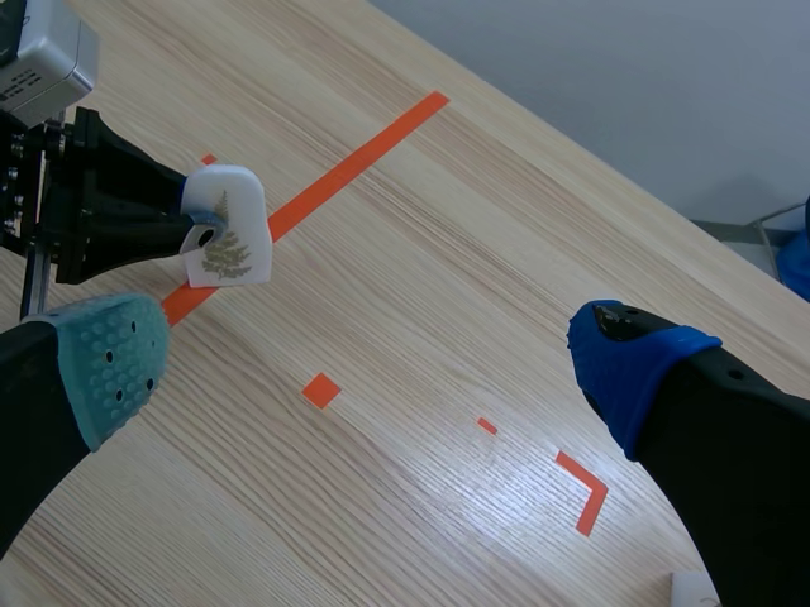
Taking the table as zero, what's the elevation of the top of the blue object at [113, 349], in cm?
Its top is 24.6 centimeters up.
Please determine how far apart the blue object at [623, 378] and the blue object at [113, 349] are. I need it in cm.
9.6 centimeters
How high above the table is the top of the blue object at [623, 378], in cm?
Its top is 26.6 centimeters up.
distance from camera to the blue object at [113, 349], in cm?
About 8.9 centimeters from the camera.
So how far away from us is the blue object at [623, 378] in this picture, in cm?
9.6 centimeters from the camera.
